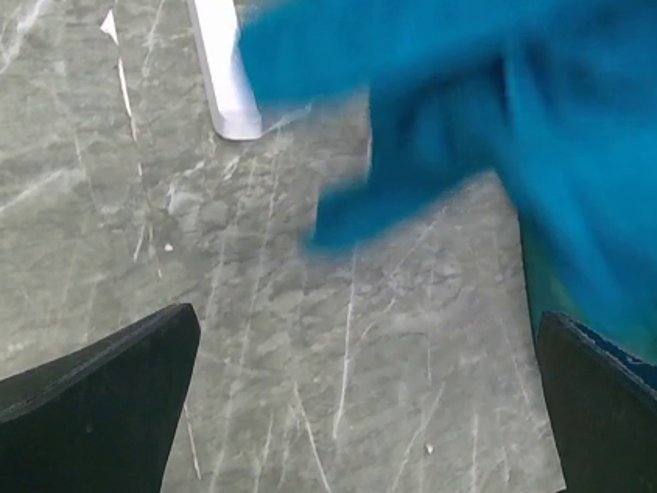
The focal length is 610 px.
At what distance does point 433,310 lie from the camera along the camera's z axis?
0.502m

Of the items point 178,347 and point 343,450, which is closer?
point 178,347

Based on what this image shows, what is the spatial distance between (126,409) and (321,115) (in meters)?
0.410

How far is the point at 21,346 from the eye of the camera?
36.2 centimetres

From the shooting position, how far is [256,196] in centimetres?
45.5

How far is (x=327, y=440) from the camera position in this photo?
43.0 cm

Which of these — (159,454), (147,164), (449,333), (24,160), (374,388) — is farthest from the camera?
(449,333)

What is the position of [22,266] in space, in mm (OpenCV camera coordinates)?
(-178, 12, 373)

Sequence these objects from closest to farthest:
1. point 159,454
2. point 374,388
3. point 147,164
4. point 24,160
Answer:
point 159,454 < point 24,160 < point 147,164 < point 374,388

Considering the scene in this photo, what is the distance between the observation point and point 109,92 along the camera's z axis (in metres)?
0.425

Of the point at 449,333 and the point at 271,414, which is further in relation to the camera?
the point at 449,333

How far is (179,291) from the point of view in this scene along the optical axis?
1.349 feet

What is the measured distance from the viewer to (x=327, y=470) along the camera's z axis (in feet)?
1.393

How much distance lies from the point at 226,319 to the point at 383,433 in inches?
5.71

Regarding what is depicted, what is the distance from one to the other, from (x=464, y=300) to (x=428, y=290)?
3.9 cm

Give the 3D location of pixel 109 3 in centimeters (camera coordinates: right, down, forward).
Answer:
(-15.2, -17.0, 44.2)

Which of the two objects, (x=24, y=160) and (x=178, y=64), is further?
(x=178, y=64)

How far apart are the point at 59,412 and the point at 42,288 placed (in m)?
0.310

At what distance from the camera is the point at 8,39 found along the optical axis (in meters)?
0.404

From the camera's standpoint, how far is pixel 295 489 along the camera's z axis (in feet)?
1.348

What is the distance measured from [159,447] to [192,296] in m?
0.289

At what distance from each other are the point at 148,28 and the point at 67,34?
5.5 cm

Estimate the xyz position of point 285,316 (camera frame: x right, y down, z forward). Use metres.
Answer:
(-0.030, 0.050, 0.441)
